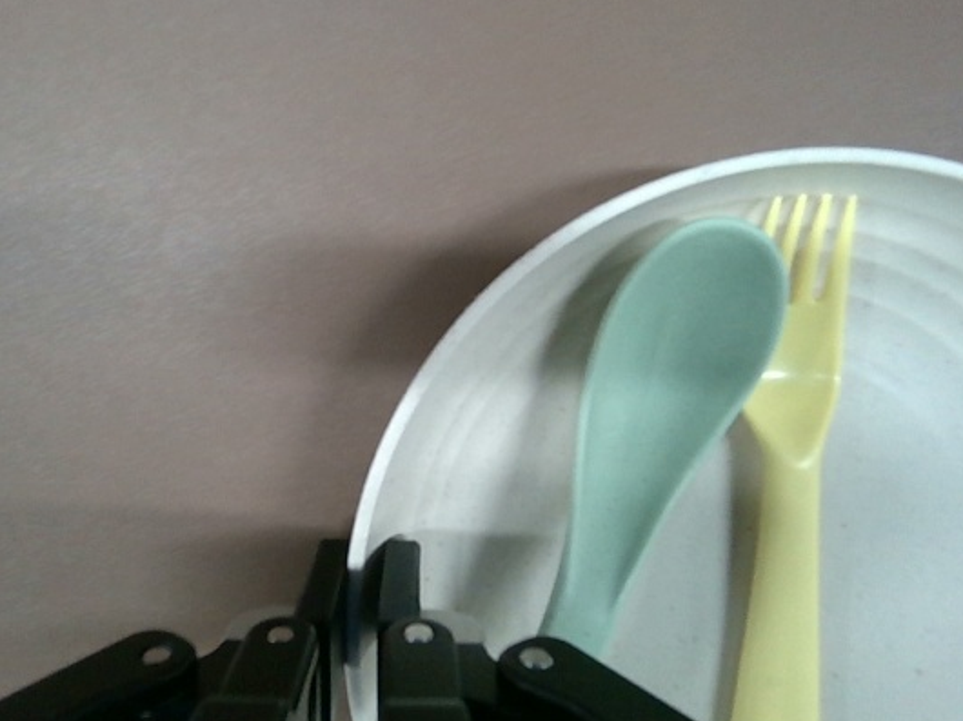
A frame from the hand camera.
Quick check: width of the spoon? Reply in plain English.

Edge to edge, the spoon spans 30 mm.

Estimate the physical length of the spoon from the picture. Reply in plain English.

Based on the photo, the length of the spoon is estimated at 83 mm.

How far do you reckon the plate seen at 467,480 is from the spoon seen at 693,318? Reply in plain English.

The 3D distance between the plate seen at 467,480 and the spoon seen at 693,318 comes to 61 mm.

